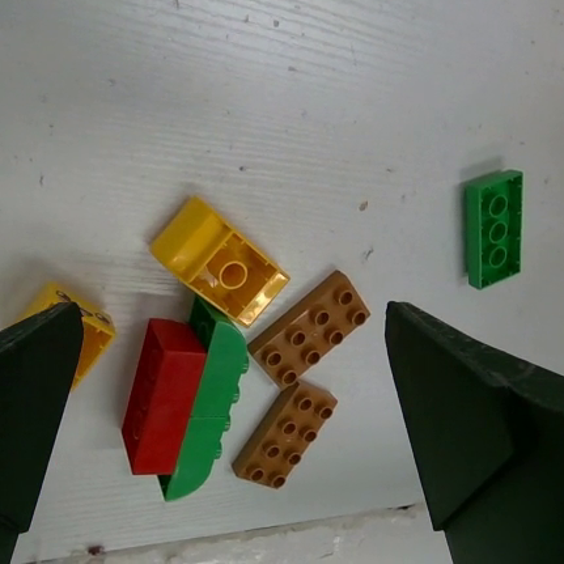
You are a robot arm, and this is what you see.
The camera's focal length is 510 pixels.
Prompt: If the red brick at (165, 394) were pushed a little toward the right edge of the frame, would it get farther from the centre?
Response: no

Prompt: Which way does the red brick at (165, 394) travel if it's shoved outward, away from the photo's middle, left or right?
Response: left

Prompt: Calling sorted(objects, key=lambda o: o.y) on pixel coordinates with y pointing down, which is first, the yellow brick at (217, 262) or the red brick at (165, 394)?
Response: the yellow brick

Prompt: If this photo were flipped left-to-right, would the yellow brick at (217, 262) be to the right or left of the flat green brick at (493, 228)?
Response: right

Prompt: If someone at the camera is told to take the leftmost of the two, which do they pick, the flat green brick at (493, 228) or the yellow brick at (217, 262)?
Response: the yellow brick

